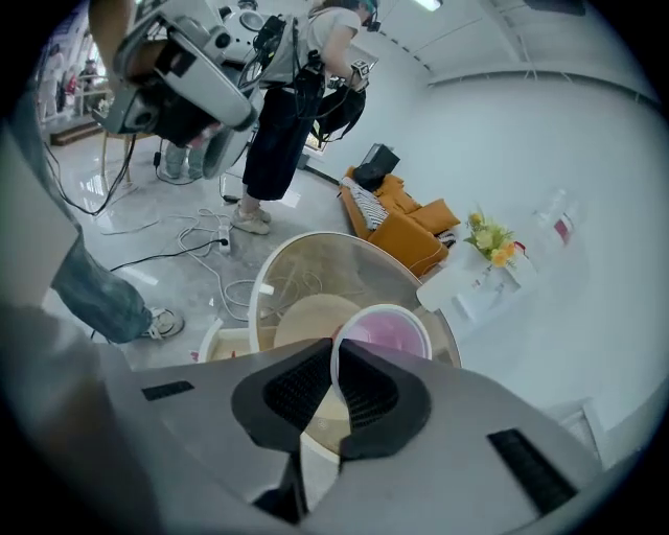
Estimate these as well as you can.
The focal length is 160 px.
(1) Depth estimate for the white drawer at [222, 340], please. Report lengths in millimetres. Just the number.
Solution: 413
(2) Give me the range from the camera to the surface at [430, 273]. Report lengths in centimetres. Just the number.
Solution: 126.1
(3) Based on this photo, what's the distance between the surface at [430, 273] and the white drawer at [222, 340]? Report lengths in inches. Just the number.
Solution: 57.5
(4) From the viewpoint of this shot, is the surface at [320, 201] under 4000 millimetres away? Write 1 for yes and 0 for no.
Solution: 1
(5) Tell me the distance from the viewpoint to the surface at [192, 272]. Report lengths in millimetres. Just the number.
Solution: 586
